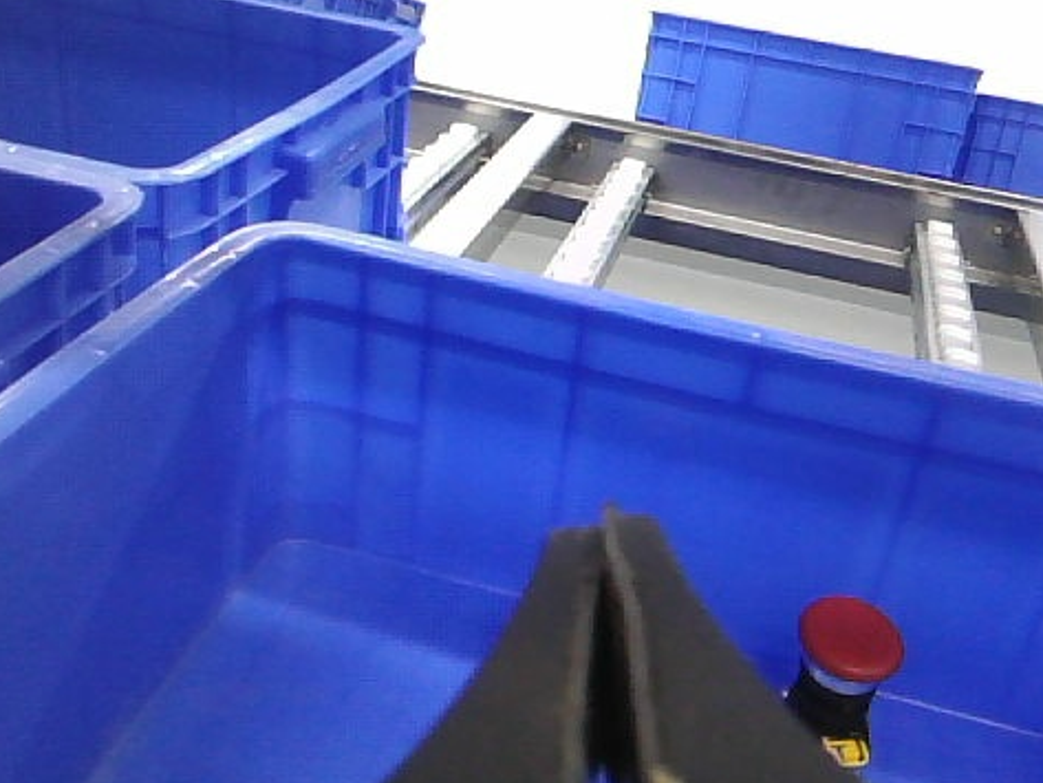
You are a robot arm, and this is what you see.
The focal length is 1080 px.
- Which direction, left or right, would you tug the crate at pixel column 865, row 106 to get it farther from the middle of the image?
- Right.
- Suppose the robot wants the red button at pixel column 850, row 640 dead centre in its view. Should it rotate the camera right or left?
- Right.
